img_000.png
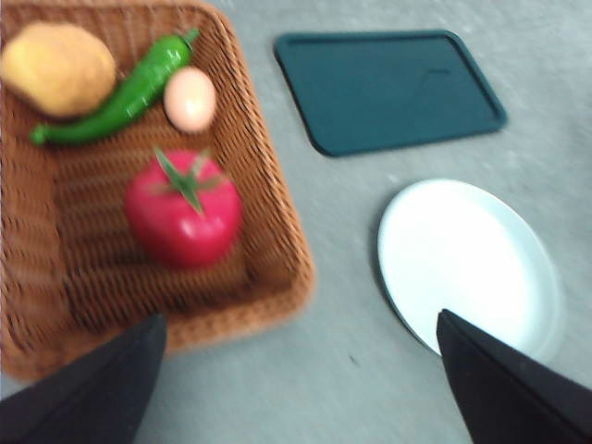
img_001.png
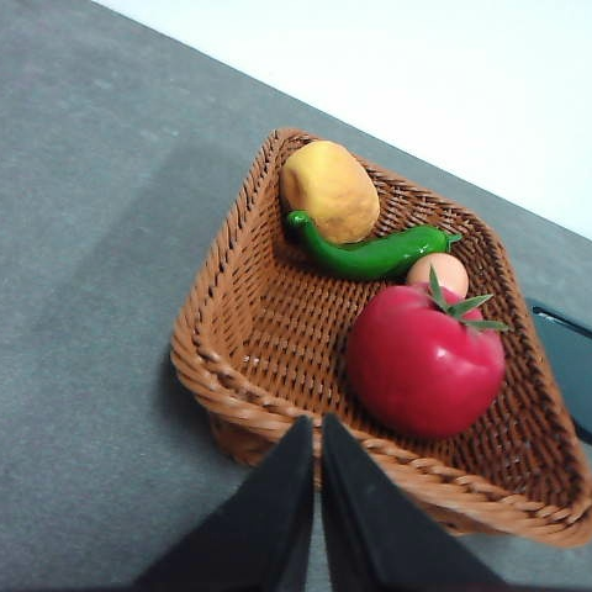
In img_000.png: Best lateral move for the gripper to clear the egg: right.
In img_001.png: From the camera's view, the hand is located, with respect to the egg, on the left.
